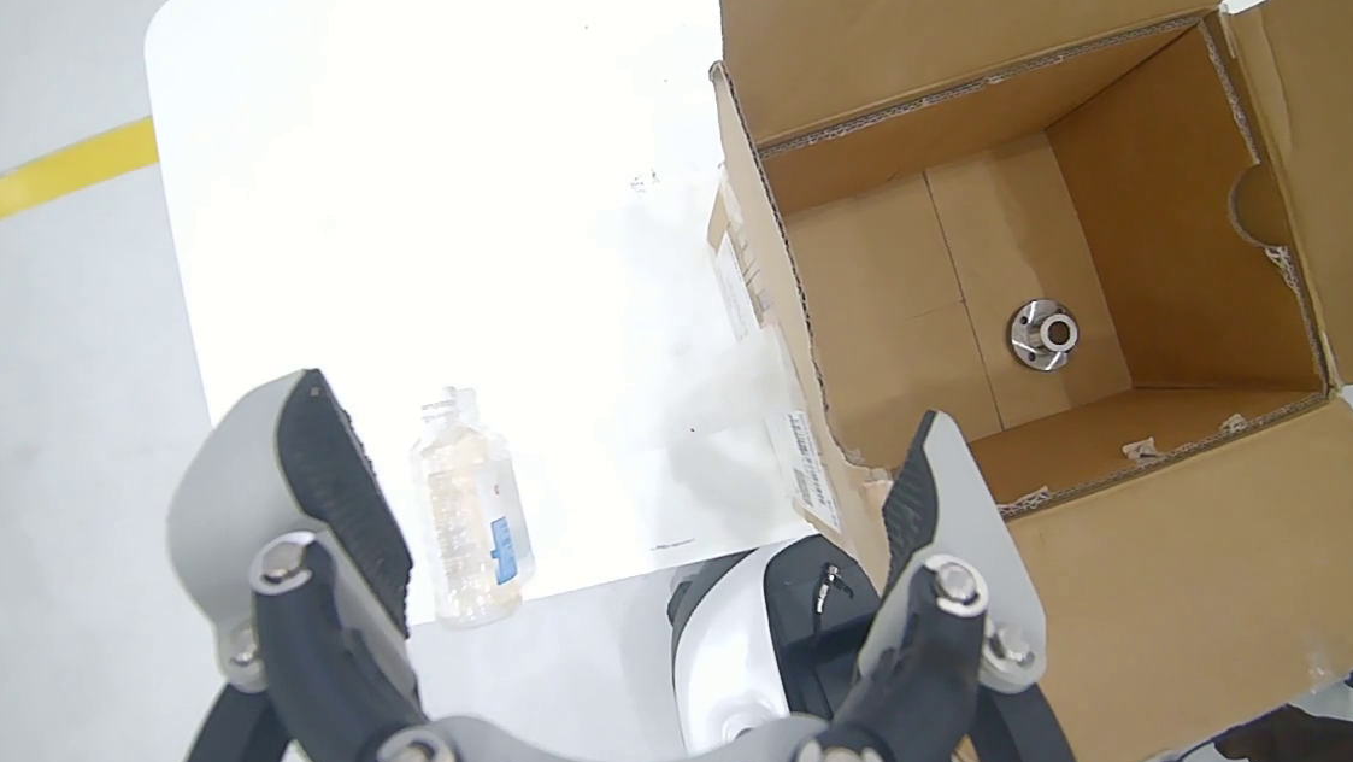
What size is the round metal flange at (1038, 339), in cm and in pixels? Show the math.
Physical size: about 5.7 cm
Edge pixels: (1024, 364), (1061, 303)
Size in the image = sqrt((1061 - 1024)^2 + (364 - 303)^2) = 71 px
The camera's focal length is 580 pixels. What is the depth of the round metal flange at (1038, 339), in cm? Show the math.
Distance = focal length * physical size / size in the image = 580 * 5.7 / 71 = 46.6 cm
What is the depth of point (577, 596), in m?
1.078
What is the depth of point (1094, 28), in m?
0.296
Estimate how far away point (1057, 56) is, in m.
0.308
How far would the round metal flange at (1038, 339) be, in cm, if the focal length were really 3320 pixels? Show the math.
Distance = focal length * physical size / size in the image = 3320 * 5.7 / 71 = 266.5 cm
